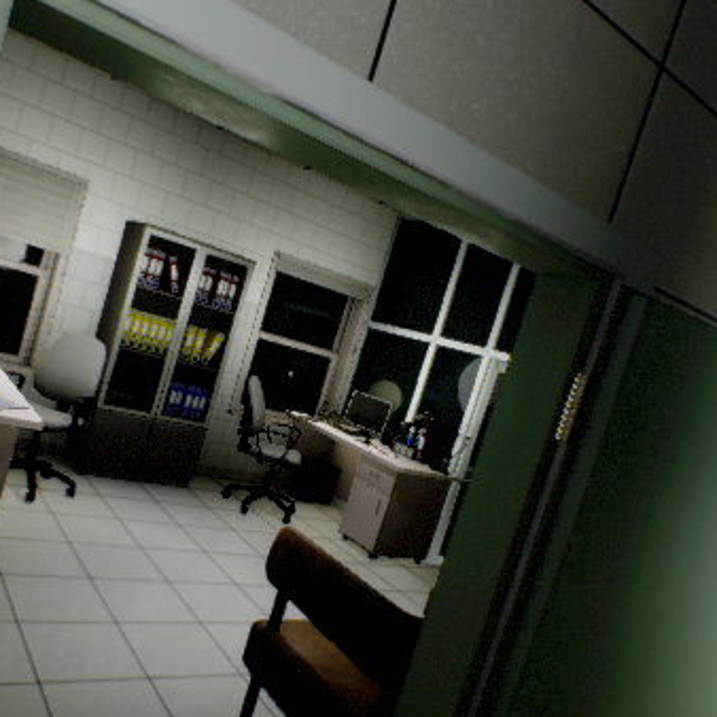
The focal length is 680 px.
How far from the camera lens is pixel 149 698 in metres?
2.81

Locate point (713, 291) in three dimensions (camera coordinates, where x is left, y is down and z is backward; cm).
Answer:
(-105, -19, -218)

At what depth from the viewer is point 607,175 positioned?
5.84ft

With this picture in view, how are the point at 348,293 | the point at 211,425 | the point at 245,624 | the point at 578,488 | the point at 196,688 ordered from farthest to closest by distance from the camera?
the point at 348,293 → the point at 211,425 → the point at 245,624 → the point at 196,688 → the point at 578,488

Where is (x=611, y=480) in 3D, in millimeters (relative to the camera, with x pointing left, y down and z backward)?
(-659, 328, -1877)

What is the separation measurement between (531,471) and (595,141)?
0.84 metres

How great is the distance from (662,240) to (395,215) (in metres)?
5.93

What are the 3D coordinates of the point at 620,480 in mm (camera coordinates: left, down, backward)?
(-687, 331, -1896)

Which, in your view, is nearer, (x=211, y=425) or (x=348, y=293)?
(x=211, y=425)

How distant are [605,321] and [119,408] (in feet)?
15.3

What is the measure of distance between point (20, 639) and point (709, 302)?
3.06 m

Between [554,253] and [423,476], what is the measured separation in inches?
172

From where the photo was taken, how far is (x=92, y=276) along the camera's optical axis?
5840 mm

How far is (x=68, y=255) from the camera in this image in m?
5.64

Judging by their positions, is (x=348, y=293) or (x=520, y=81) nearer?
(x=520, y=81)

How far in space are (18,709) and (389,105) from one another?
2563 millimetres

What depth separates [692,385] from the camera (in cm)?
198

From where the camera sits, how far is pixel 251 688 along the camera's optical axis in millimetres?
2639

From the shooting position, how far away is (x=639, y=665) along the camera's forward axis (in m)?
2.11

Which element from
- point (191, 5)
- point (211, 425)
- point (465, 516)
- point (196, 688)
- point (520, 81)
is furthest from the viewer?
point (211, 425)

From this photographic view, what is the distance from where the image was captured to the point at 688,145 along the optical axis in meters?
1.95

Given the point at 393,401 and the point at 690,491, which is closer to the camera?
the point at 690,491

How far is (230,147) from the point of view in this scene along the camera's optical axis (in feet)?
21.0
